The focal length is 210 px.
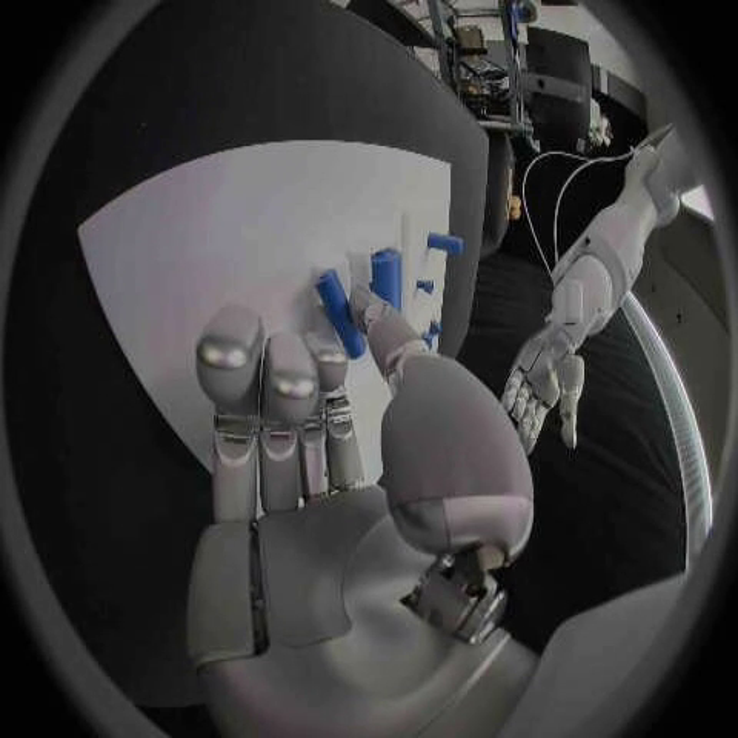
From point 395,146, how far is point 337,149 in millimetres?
80

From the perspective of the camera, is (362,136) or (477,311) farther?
(477,311)

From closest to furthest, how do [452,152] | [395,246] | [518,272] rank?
[395,246]
[452,152]
[518,272]

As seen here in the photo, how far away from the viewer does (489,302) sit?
152.9 centimetres

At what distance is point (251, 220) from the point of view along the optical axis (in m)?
0.088

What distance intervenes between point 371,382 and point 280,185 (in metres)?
0.175

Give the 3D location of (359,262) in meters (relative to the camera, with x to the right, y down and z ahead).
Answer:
(-0.004, -0.069, 0.159)

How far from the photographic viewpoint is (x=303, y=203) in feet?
0.352

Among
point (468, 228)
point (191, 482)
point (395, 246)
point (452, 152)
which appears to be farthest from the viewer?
point (468, 228)

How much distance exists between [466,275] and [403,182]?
1.348ft

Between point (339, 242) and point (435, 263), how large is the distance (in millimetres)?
195

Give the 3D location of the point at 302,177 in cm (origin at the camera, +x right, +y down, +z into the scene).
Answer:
(-3.7, -9.1, 10.0)

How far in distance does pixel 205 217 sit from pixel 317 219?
0.227 feet

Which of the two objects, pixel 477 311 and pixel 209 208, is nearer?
pixel 209 208

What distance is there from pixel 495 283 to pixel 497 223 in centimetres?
82.9

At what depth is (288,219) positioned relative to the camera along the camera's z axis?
104mm

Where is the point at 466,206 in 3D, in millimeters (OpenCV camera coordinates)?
(218, -273, 355)

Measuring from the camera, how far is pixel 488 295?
159.2 centimetres

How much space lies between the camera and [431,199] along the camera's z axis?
221 mm

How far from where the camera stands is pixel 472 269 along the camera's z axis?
0.545 metres

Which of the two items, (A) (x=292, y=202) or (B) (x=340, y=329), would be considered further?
(B) (x=340, y=329)

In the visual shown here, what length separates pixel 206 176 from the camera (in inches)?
2.46

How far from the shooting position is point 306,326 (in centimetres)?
14.0
